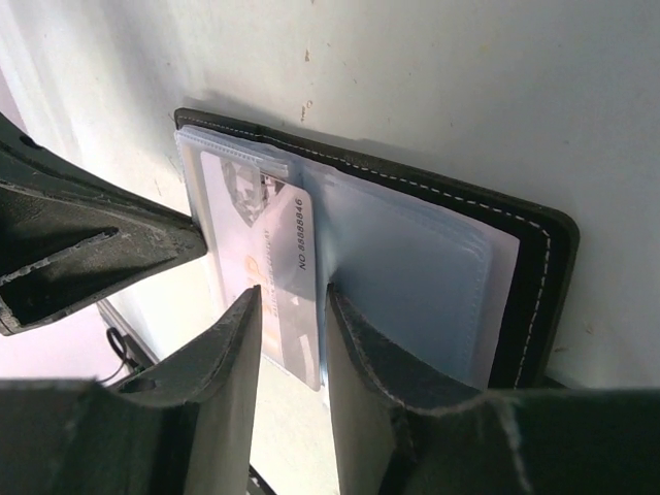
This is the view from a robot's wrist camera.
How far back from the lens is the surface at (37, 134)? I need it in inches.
About 21.1 in.

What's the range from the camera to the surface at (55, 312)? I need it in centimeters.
About 17.4 cm.

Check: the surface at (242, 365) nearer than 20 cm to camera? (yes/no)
Yes.

